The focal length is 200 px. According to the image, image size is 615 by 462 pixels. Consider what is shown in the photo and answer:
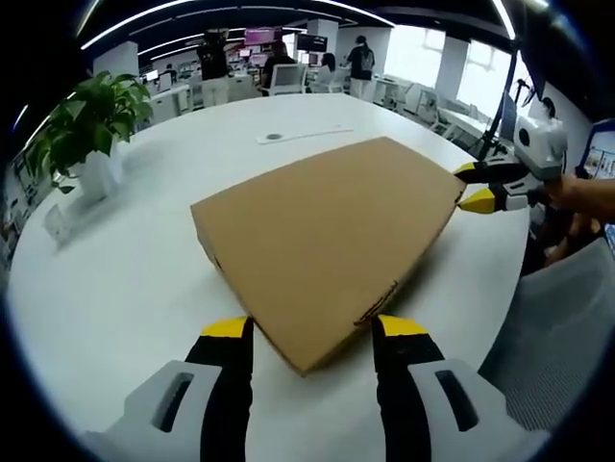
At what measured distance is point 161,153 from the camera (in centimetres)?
42.1

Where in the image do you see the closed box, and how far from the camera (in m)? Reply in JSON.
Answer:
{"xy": [326, 245], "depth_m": 0.132}

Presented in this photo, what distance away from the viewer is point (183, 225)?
25.7cm

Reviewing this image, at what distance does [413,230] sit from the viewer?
0.490ft

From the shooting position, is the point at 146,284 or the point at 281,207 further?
the point at 146,284

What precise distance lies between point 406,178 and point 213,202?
0.191 m

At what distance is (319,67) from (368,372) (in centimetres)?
360.6

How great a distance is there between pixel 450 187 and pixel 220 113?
82.3 centimetres

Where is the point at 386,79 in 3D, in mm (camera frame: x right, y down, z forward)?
(1750, -3641, 3745)

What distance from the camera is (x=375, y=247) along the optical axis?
13.5cm

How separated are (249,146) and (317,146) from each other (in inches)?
6.29

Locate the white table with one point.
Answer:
[126,288]

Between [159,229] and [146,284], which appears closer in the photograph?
[146,284]

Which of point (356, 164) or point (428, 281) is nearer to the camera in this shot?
point (356, 164)

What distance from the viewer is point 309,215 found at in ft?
0.488

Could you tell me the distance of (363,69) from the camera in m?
2.632

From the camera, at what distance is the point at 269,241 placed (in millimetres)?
130

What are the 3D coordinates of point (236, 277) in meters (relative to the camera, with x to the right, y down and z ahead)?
(-0.046, 0.028, 0.112)

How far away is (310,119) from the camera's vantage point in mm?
589
